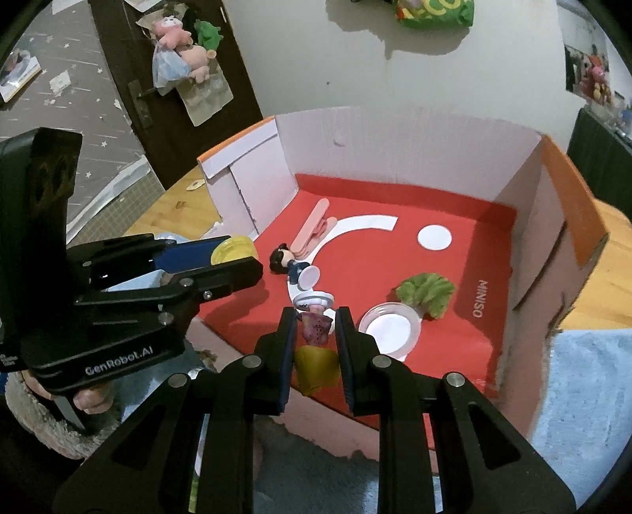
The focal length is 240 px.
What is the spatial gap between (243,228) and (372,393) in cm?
22.6

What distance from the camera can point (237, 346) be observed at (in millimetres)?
187

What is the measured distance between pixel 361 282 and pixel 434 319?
0.220 feet

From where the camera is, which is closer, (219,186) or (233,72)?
(219,186)

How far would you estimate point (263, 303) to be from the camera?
0.676 feet

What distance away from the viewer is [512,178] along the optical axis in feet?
0.49

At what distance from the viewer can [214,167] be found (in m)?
0.20

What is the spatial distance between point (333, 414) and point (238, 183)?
0.724 ft

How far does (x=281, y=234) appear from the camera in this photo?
0.867ft

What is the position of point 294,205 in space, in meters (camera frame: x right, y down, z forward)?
(-0.026, -0.057, 0.296)

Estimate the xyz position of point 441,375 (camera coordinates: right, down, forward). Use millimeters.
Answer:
(82, 80, 127)

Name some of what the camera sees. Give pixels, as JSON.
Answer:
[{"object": "clear round lid", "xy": [391, 328]}]

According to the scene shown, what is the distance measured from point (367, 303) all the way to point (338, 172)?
151 mm

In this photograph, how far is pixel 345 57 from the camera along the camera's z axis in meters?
0.91

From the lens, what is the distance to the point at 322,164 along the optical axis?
0.865 ft

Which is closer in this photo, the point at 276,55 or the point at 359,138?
the point at 359,138

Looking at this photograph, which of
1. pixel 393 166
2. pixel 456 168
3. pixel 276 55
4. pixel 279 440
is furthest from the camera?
pixel 276 55

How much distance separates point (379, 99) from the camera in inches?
39.84
